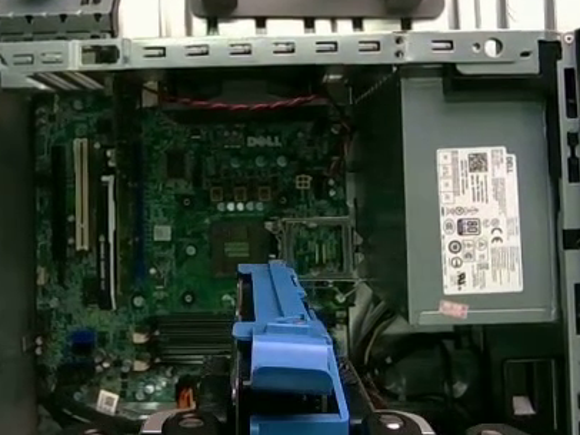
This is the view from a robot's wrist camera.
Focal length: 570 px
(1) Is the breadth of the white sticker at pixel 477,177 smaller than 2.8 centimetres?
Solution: No.
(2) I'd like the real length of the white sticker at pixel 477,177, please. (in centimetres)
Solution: 7.7 centimetres.
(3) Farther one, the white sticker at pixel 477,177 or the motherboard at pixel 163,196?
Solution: The motherboard.
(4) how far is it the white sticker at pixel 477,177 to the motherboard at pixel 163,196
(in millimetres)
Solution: 236 millimetres.
